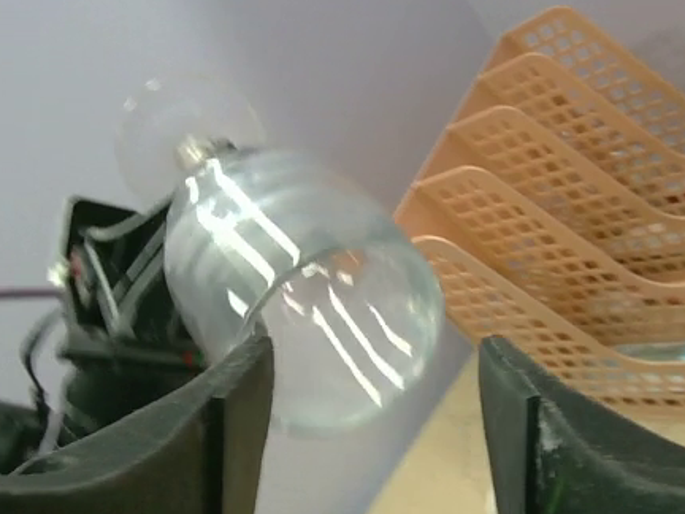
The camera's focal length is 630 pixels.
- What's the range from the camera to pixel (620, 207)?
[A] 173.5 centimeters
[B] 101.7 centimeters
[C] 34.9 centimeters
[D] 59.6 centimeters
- [D] 59.6 centimeters
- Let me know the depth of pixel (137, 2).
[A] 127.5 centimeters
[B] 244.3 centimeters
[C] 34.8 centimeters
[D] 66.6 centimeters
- [D] 66.6 centimeters
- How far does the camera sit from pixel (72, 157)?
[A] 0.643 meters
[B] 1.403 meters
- [A] 0.643 meters
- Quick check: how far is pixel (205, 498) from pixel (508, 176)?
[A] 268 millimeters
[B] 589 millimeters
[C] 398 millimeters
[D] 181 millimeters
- [B] 589 millimeters
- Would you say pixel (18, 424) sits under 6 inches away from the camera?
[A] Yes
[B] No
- [B] No
